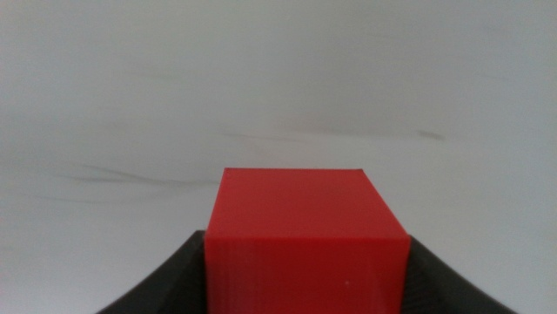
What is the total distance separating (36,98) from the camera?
0.640 ft

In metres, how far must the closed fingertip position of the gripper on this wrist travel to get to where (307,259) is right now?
0.012

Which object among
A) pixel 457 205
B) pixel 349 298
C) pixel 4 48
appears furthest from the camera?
pixel 457 205

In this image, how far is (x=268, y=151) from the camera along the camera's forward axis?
0.685 ft

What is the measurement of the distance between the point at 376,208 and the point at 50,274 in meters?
0.193

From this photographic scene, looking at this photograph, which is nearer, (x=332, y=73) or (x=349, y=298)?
(x=349, y=298)

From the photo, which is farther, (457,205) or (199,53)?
(457,205)

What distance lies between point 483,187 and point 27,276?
0.258 meters

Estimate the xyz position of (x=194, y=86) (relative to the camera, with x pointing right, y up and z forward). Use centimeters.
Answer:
(-4.2, 3.5, 19.7)

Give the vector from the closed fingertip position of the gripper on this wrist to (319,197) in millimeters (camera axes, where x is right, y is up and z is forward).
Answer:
(8, 17, 17)

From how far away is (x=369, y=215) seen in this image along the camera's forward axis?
12.2 cm

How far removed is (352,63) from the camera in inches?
7.85

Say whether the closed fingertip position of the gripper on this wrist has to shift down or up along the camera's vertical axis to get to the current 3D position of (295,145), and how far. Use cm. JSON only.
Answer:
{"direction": "up", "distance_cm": 3.7}

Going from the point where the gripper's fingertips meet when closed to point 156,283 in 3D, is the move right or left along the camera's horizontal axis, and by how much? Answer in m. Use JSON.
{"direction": "left", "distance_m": 0.033}

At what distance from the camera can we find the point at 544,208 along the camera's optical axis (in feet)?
0.720

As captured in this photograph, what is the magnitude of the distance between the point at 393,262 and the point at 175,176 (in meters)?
0.134

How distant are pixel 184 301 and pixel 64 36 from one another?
0.156 m

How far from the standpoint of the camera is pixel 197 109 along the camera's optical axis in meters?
0.200

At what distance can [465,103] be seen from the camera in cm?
20.9

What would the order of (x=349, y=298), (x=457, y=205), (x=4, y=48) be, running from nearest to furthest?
(x=349, y=298)
(x=4, y=48)
(x=457, y=205)

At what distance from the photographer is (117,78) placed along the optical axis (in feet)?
0.636

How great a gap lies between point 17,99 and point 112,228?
8.0 centimetres

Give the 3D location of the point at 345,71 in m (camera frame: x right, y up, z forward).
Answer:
(0.034, 0.043, 0.200)

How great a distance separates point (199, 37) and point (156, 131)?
0.052 metres

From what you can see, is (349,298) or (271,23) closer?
(349,298)

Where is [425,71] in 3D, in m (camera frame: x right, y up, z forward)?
(0.075, 0.043, 0.201)

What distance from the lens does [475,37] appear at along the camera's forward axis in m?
0.199
